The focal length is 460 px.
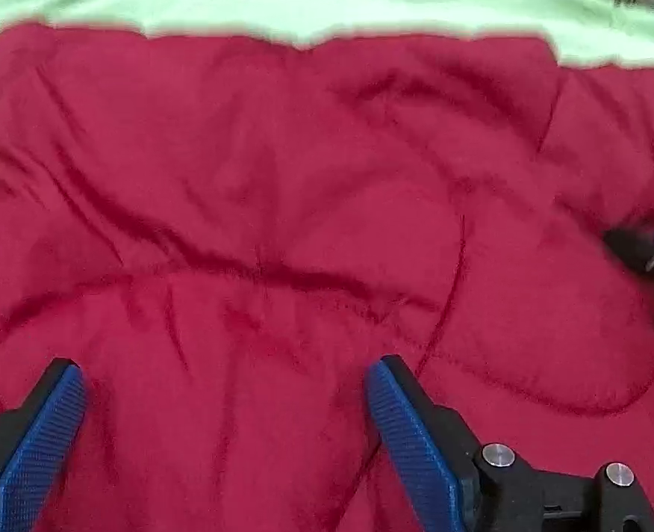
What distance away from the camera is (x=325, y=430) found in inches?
4.72

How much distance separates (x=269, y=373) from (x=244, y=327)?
15 mm

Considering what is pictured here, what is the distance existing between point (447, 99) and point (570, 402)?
124 millimetres

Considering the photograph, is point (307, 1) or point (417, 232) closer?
point (417, 232)

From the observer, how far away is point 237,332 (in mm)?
128

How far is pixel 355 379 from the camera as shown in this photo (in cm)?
12.9

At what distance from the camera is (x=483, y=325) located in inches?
5.67

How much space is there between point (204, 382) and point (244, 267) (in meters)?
0.037

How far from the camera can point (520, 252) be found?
160 mm

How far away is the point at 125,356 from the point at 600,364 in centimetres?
15.5

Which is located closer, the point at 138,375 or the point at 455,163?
the point at 138,375

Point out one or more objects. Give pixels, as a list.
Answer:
- red quilted padded garment (257, 210)

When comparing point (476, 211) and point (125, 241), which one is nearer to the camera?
point (125, 241)

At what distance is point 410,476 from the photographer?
0.090 m

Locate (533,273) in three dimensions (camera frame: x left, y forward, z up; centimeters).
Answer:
(-7.5, 15.6, -0.4)

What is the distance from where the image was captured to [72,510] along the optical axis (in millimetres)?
96

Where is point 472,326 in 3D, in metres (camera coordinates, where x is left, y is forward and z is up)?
(-0.047, 0.144, -0.019)

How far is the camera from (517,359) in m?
0.141
